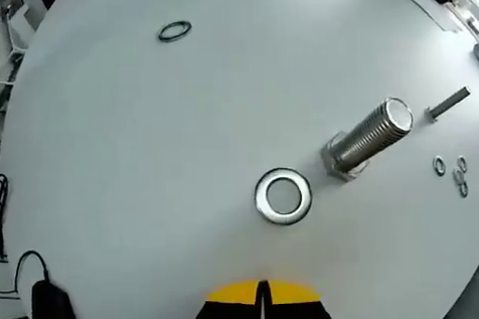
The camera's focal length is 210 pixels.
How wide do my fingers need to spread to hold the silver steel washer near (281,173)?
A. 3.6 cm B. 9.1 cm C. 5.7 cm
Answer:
A
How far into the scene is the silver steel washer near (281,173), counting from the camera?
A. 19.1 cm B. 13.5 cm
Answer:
B
